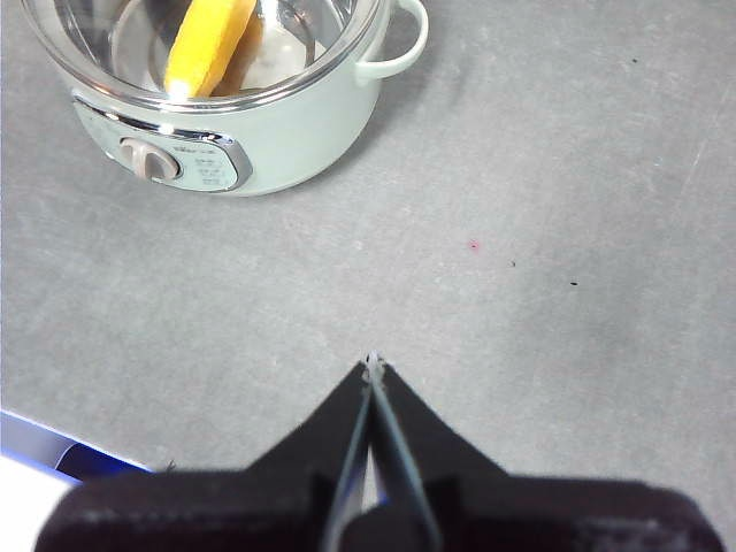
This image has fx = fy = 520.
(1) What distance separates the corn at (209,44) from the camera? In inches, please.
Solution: It's 14.5 inches away.
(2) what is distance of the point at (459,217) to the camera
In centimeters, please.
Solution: Roughly 45.4 centimeters.
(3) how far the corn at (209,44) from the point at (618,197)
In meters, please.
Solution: Approximately 0.362 meters.
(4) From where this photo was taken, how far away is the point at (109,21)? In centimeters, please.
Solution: Approximately 40.7 centimeters.
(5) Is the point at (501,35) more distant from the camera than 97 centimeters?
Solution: no
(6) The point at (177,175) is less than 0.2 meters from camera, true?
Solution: no
